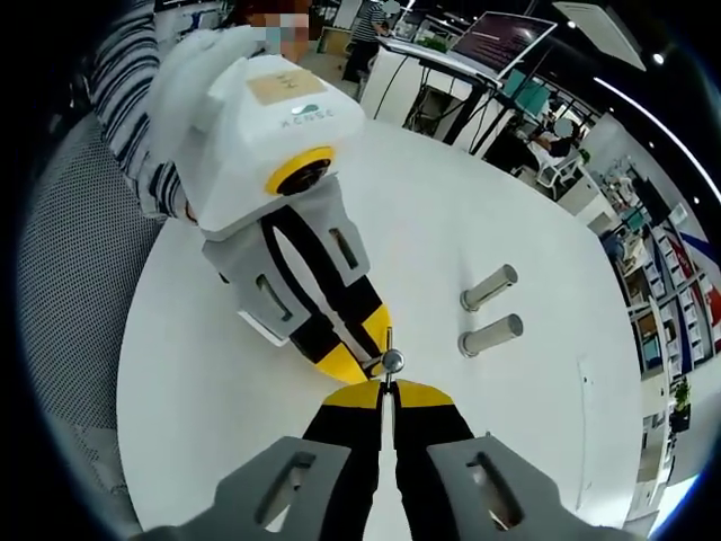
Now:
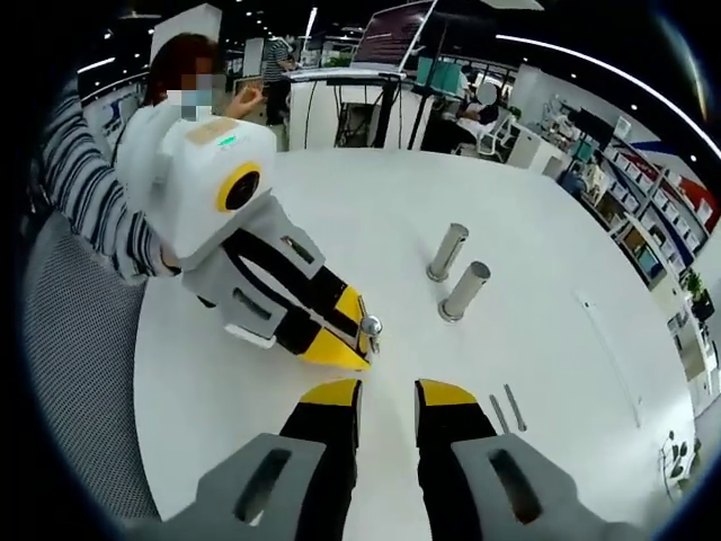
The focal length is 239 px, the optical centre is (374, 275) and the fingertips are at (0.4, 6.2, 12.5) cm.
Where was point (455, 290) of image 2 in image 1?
[483, 330]
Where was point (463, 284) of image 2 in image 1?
[493, 329]
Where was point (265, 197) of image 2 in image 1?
[326, 179]
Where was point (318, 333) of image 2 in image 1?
[335, 346]
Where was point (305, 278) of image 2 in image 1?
[342, 284]
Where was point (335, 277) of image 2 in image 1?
[372, 292]
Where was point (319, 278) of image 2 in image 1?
[356, 288]
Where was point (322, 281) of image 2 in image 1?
[358, 292]
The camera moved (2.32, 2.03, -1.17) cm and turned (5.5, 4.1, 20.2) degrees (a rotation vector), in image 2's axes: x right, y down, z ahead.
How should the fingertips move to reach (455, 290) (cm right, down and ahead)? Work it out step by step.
In image 1: (483, 330)
Lens distortion: too large to triangulate
Estimated depth ~ 19.9 cm
Right of the camera ~ 7.0 cm
Down from the camera ~ 1.3 cm
From the fingertips = (right, down, depth) - fingertips = (7.0, 1.3, 19.9) - (0.4, 6.2, 12.5) = (6.6, -4.9, 7.4) cm
Between the fingers? no
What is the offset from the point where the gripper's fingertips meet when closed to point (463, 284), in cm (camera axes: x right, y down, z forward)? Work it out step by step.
In image 1: (493, 329)
Lens distortion: too large to triangulate
Estimated depth ~ 18.6 cm
Right of the camera ~ 7.2 cm
Down from the camera ~ 0.7 cm
From the fingertips = (right, down, depth) - fingertips = (7.2, 0.7, 18.6) - (0.4, 6.2, 12.5) = (6.8, -5.5, 6.1) cm
Between the fingers? no
